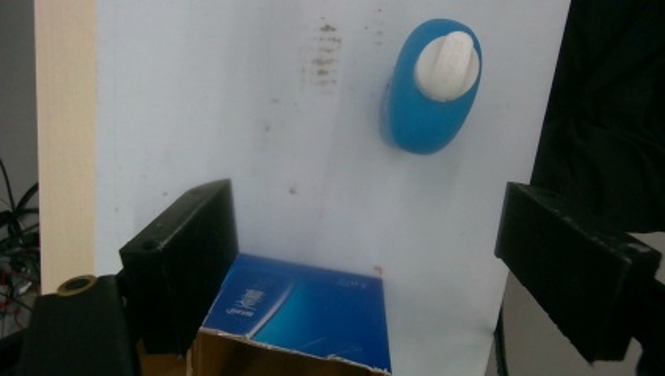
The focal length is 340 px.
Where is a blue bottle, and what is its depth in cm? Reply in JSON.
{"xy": [433, 90], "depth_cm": 18.3}
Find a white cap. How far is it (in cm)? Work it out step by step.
Pixel: (446, 65)
Edge pixels: (437, 38), (455, 98)
Apparent size = √((455 − 437)² + (98 − 38)²) = 63 px
Physical size ≈ 3.2 cm
Distance from the camera = focal length × physical size / apparent size = 340 × 3.2 / 63 = 17.3 cm
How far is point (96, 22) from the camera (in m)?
0.384
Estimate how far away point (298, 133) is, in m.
0.382
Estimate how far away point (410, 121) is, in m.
0.211
